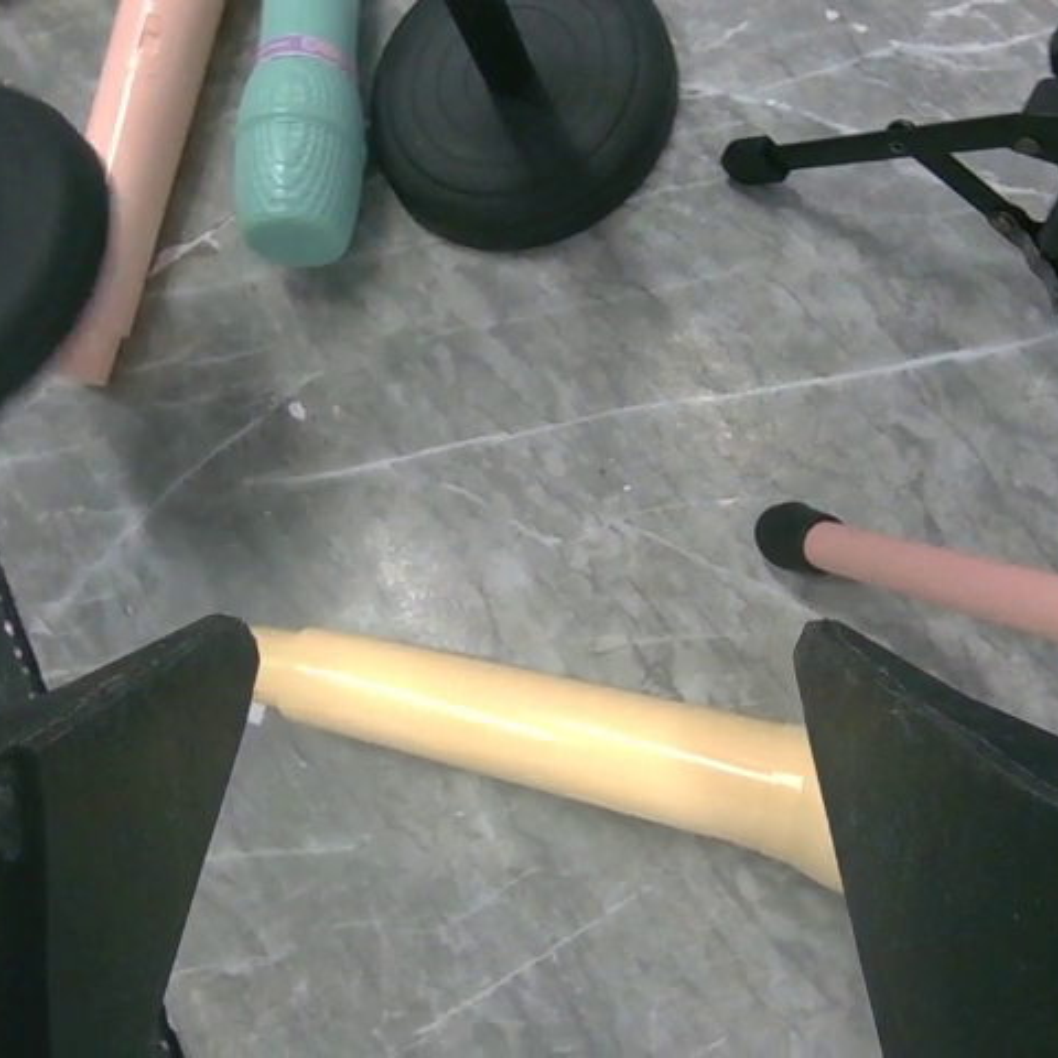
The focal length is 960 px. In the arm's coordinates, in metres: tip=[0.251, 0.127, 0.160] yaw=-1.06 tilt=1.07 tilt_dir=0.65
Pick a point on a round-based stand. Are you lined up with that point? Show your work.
Round-based stand: at (525, 89)
Going straight down, the gripper lands at: (660, 675)
Offset right in the image ≈ -0.039 m
Offset up in the image ≈ 0.195 m
Image right, in the arm's axes = (cos(yaw), sin(yaw)) = (cos(-1.06), sin(-1.06)) = (0.489, -0.872)
Image up, in the arm's axes = (-sin(yaw), cos(yaw)) = (0.872, 0.489)
Move = offset right × image right + offset up × image up = -0.039 × (0.489, -0.872) + 0.195 × (0.872, 0.489) = (0.151, 0.129) m
Target = tip + move = (0.251, 0.127) + (0.151, 0.129) = (0.402, 0.256) m
Distance to move = √(0.151² + 0.129²) = 0.199 m
Lined up (within 0.02 m)? 0.199 ≥ 0.02, so no
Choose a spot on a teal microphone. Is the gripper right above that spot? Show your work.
Teal microphone: at (298, 115)
Going straight down, the gripper lands at: (660, 675)
Offset right in the image ≈ -0.109 m
Offset up in the image ≈ 0.182 m
Image right, in the arm's axes = (cos(yaw), sin(yaw)) = (cos(-1.06), sin(-1.06)) = (0.489, -0.872)
Image up, in the arm's axes = (-sin(yaw), cos(yaw)) = (0.872, 0.489)
Move = offset right × image right + offset up × image up = -0.109 × (0.489, -0.872) + 0.182 × (0.872, 0.489) = (0.105, 0.184) m
Target = tip + move = (0.251, 0.127) + (0.105, 0.184) = (0.356, 0.311) m
Distance to move = √(0.105² + 0.184²) = 0.212 m
Lined up (within 0.02 m)? 0.212 ≥ 0.02, so no
